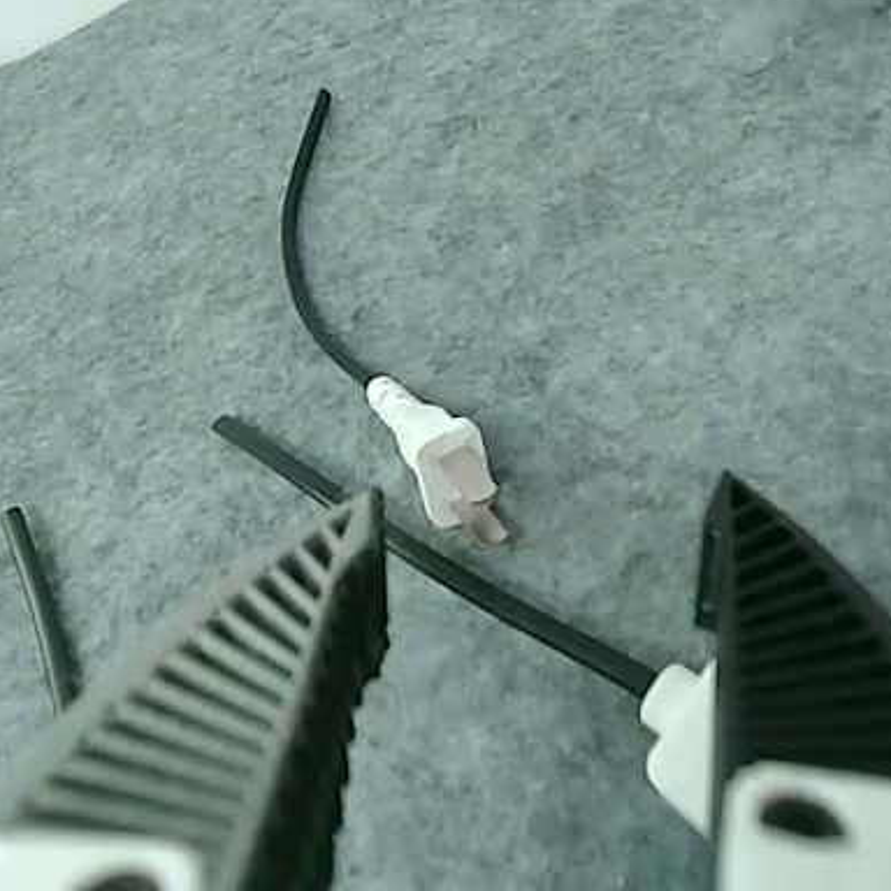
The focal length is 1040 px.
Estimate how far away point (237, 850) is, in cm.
7.6
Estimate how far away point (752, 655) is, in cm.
9.7
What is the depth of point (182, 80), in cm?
35.9
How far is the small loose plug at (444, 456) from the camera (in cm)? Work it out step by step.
Physical span ≈ 3.4 cm
Edges: (413, 395), (488, 542)
Span in the image = √((488 - 413)² + (542 - 395)²) = 165 px
Distance = focal length × physical span / span in the image = 1040 × 3.4 / 165 = 21.4 cm
